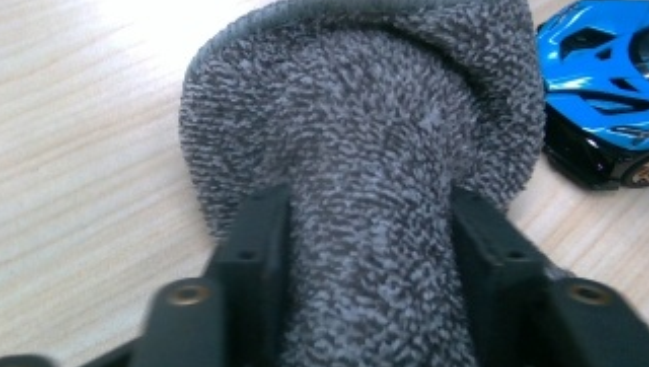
Find the distance between the grey sock seen at (368,155) and the camera. Reply in plain English. 3 inches from the camera.
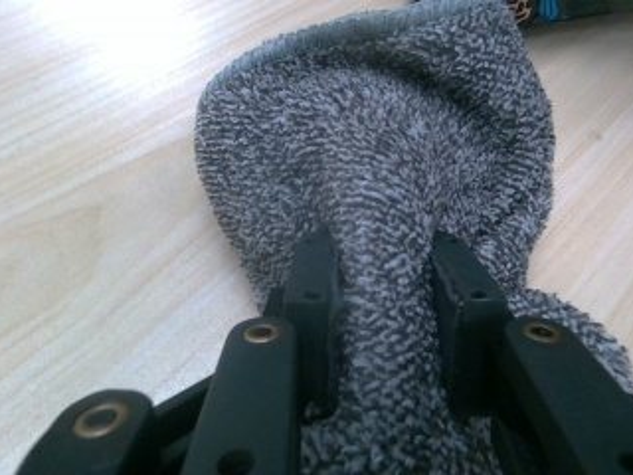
Find the distance between pixel (327,167) and the camera. Reply in plain English. 4 inches from the camera.
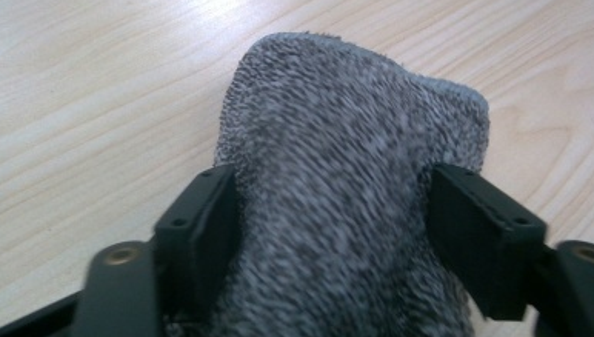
Find the distance between the grey cloth seen at (345,190) and the camera. Reply in plain English. 3 inches from the camera.
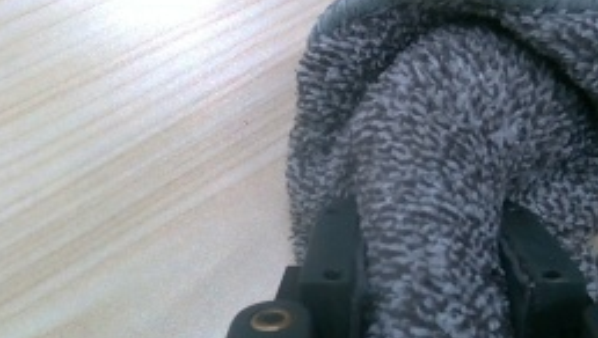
Find the distance between the bunched grey towel seen at (483,105) and the camera. Reply in plain English. 3 inches from the camera.
